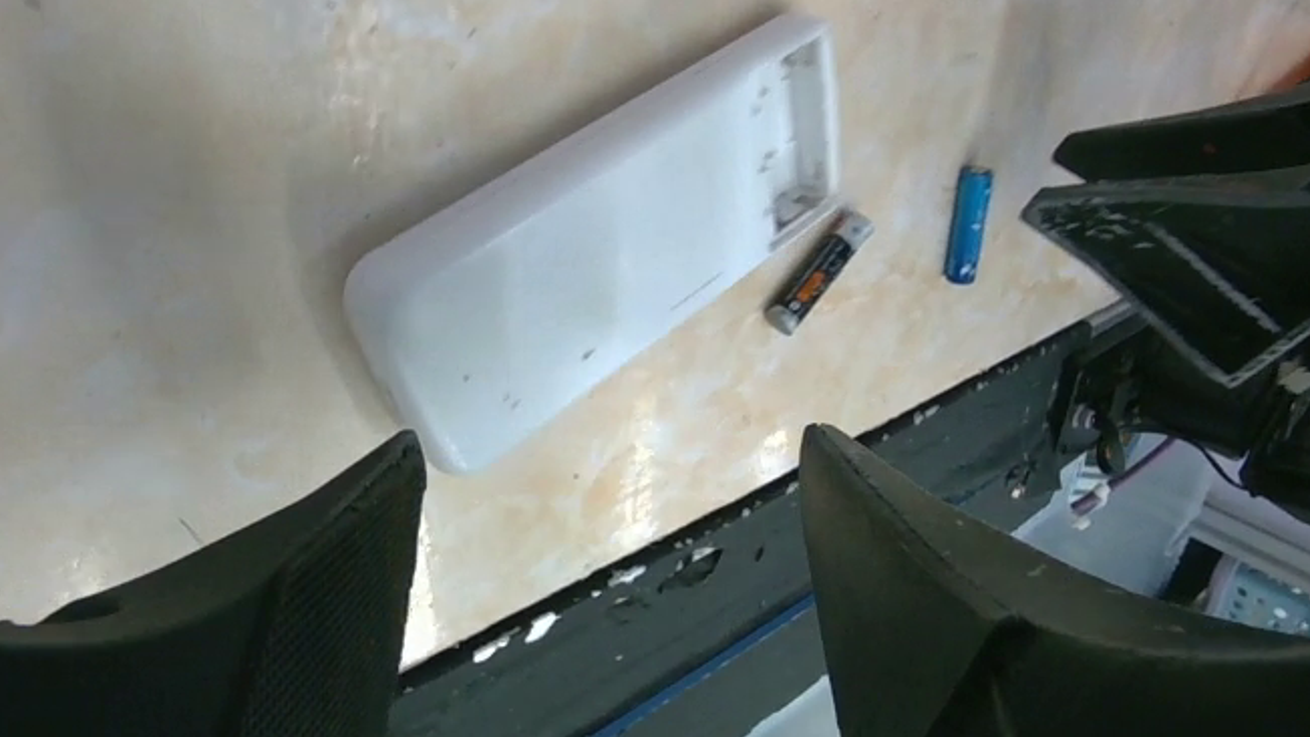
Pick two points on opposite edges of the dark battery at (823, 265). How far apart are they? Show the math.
Real size ≈ 4.2 cm
Edges: (775, 325), (862, 217)
Size in pixels = √((862 − 775)² + (325 − 217)²) = 139 px
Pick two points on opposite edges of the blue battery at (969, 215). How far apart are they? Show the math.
Real size ≈ 4.2 cm
Edges: (958, 283), (978, 168)
Size in pixels = √((978 − 958)² + (283 − 168)²) = 117 px
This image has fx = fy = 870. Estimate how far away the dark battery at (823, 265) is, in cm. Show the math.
Depth = focal length × real size / size in pixels = 870 × 4.2 / 139 = 26.3 cm
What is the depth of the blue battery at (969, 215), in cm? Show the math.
Depth = focal length × real size / size in pixels = 870 × 4.2 / 117 = 31.2 cm
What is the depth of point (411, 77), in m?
0.161
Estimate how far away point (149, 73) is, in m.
0.134
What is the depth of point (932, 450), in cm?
36.9
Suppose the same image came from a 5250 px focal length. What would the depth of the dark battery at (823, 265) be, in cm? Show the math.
Depth = focal length × real size / size in pixels = 5250 × 4.2 / 139 = 158.6 cm
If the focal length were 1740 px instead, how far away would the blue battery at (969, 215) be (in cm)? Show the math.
Depth = focal length × real size / size in pixels = 1740 × 4.2 / 117 = 62.5 cm
